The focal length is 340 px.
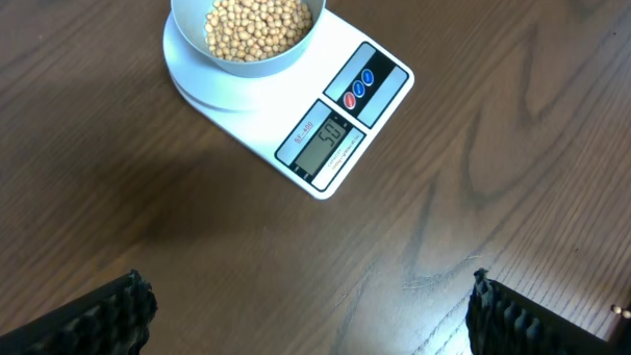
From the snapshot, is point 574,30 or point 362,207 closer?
point 362,207

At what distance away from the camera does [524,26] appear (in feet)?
1.15

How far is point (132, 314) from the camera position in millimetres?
89

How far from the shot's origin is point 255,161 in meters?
0.32

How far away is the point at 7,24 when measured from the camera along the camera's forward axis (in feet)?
1.13

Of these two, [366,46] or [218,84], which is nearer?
[218,84]

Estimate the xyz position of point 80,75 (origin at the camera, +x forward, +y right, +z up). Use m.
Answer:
(0.334, -0.235, 0.102)

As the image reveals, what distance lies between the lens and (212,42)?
287 millimetres

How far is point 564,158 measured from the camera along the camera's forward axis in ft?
1.05

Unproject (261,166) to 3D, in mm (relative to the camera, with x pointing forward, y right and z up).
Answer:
(316, -50, 11)

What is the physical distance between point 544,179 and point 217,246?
309mm

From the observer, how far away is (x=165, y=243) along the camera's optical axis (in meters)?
0.30

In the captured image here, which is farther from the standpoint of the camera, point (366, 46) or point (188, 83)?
point (366, 46)

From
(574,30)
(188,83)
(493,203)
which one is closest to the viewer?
(188,83)

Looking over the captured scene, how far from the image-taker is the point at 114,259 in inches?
11.72

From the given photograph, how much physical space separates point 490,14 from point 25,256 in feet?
1.67

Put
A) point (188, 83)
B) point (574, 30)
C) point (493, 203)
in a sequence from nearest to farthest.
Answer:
point (188, 83) → point (493, 203) → point (574, 30)

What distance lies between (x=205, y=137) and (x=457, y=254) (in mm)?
256

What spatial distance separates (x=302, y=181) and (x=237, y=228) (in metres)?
0.07

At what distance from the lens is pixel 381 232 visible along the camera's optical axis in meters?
0.30

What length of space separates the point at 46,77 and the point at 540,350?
43.3 centimetres

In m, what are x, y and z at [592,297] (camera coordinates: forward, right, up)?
(0.296, 0.244, -0.105)

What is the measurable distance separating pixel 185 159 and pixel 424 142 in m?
0.23
